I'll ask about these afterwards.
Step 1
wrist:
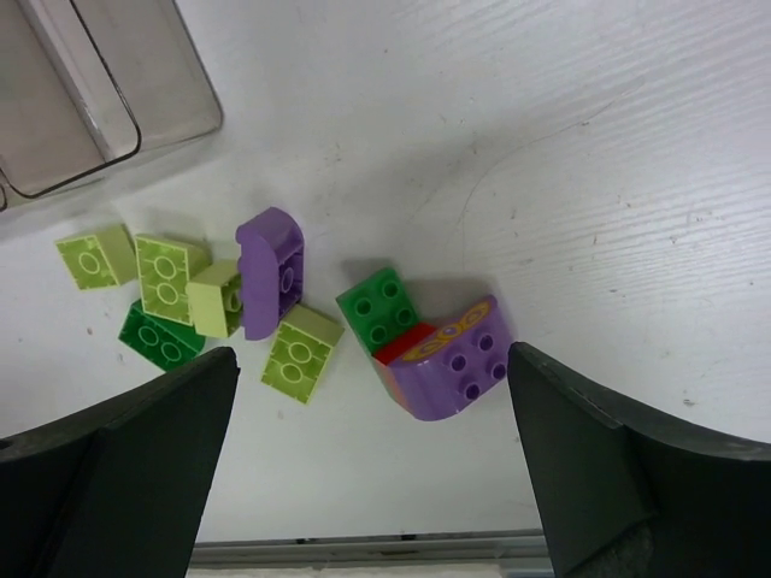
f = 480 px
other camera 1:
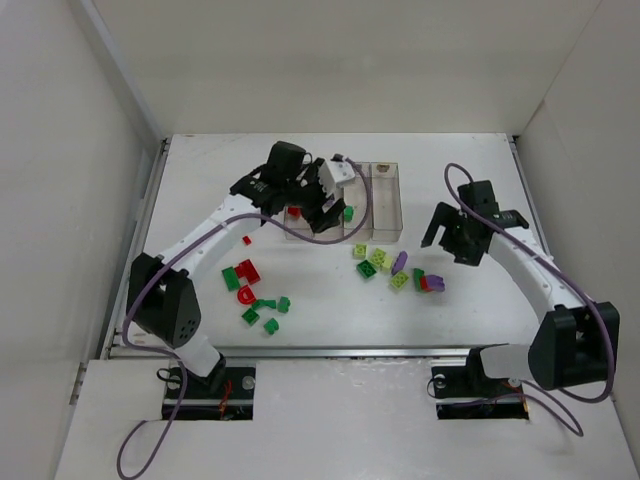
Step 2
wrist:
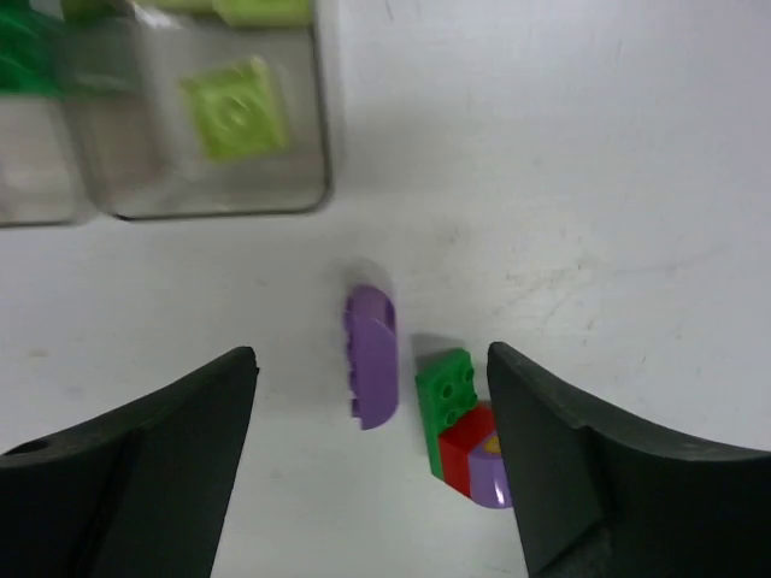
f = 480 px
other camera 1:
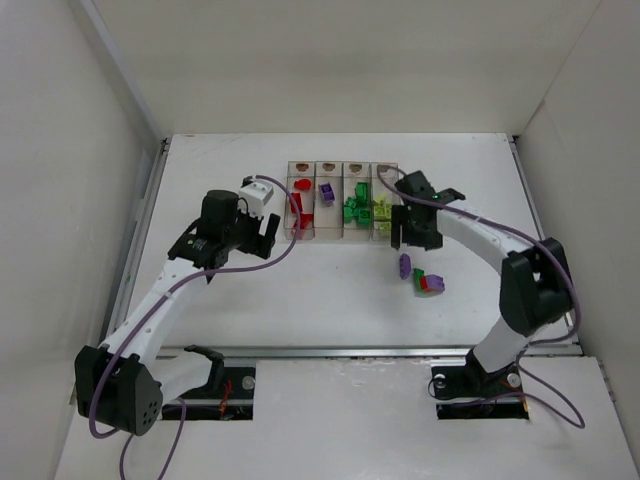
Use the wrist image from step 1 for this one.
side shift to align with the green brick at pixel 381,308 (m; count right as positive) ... 0.002
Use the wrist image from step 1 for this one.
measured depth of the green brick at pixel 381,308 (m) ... 0.234
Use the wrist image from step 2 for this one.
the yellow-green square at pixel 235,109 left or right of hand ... left
